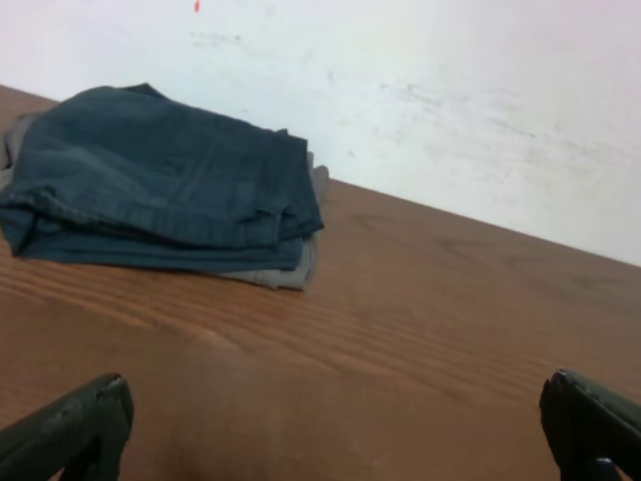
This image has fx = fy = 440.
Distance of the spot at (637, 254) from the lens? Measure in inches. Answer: Around 25.0 in.
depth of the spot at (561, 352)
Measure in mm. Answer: Around 415 mm.
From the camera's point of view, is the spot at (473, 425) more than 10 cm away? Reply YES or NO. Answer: YES.
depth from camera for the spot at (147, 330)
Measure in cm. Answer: Around 30.9 cm.
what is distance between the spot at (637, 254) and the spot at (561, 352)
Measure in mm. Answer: Around 342 mm.
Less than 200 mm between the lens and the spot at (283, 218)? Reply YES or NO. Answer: NO.
